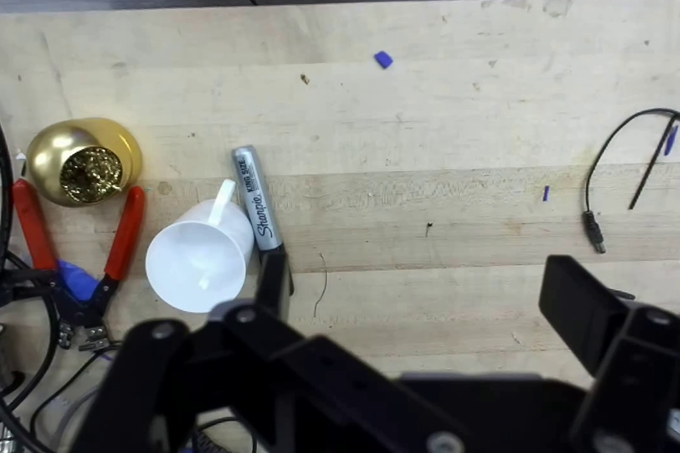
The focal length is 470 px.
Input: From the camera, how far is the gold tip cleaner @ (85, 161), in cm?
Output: 34.6cm
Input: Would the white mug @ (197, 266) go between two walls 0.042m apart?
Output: no
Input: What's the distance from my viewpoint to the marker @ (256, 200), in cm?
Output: 39.4cm
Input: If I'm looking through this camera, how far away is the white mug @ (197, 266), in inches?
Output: 13.5in
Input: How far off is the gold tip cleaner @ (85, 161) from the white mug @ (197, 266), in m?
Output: 0.114m
